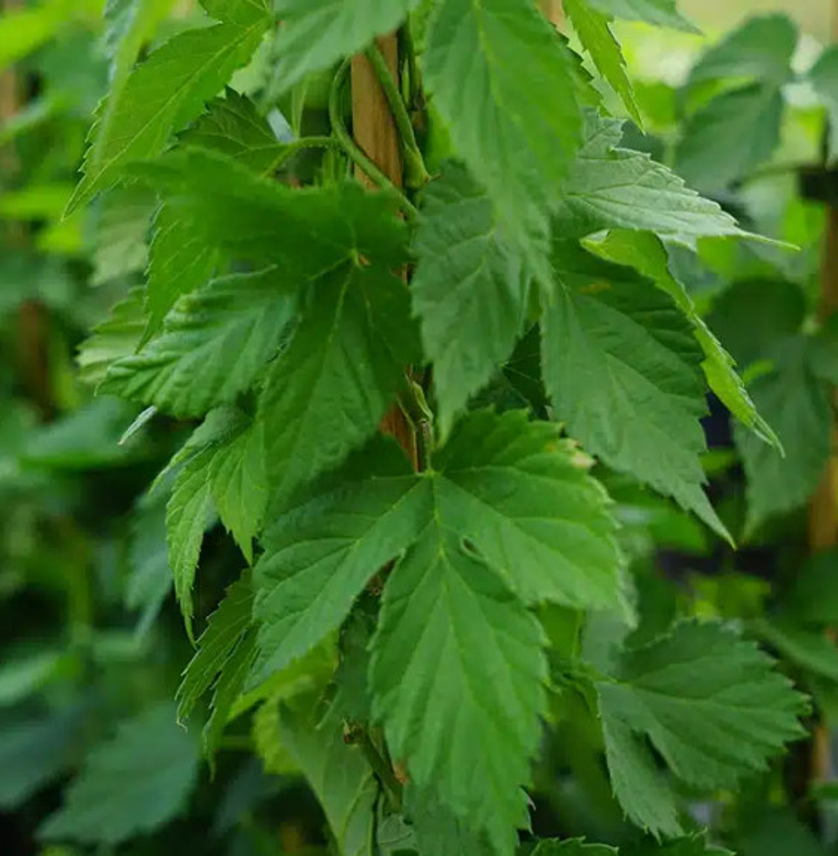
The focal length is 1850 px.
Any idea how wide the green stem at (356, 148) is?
0.2 inches

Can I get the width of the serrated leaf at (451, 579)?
4.3 inches

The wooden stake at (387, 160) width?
0.6 inches

